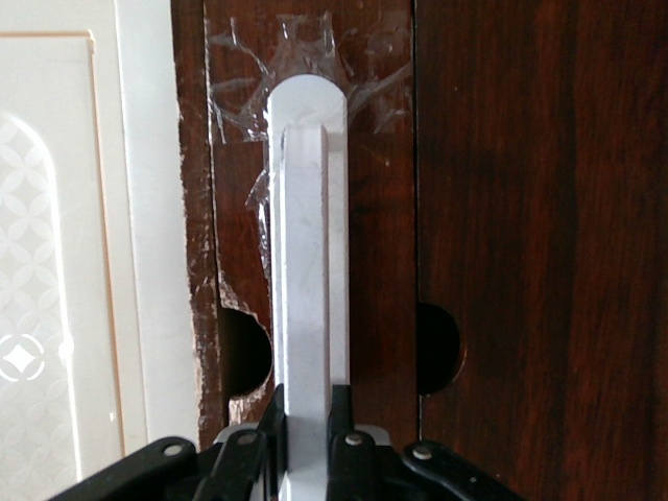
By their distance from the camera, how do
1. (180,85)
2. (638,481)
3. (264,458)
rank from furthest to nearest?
(638,481) > (180,85) > (264,458)

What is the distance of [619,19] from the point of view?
16.3cm

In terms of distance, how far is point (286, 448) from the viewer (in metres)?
0.132

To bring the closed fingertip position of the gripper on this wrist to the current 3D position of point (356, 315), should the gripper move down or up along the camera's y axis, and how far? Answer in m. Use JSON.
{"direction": "up", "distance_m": 0.027}

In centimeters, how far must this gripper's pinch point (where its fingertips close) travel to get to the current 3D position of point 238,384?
3.6

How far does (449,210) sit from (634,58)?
0.097 metres

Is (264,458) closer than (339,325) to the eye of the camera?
Yes

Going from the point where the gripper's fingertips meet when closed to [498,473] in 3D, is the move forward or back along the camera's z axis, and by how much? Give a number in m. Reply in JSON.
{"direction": "forward", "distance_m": 0.020}

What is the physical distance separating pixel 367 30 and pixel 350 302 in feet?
0.358

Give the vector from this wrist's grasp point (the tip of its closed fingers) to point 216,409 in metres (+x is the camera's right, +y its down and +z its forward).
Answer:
(-0.041, 0.016, 0.016)

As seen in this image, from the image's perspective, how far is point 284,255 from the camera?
13.6 centimetres

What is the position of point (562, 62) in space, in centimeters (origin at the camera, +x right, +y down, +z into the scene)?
(9.2, -8.0, 16.5)

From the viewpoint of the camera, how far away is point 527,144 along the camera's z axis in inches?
6.65

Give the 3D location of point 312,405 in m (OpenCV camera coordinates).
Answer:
(-0.008, 0.049, 0.133)

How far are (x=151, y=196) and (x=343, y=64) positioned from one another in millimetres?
102

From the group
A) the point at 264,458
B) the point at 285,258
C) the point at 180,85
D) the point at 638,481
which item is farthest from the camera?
the point at 638,481

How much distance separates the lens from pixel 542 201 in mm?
172

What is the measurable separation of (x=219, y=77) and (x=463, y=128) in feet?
0.332

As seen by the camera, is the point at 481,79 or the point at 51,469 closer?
the point at 481,79

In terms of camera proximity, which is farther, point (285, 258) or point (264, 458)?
point (285, 258)

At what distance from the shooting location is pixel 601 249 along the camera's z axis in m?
0.175

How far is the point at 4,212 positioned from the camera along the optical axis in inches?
7.30

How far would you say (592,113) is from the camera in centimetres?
16.8

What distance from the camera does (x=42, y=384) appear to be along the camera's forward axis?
0.193 metres

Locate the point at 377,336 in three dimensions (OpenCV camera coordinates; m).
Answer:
(0.017, 0.034, 0.173)

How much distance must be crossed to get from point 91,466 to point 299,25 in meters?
0.223

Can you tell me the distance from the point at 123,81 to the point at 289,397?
0.498 feet
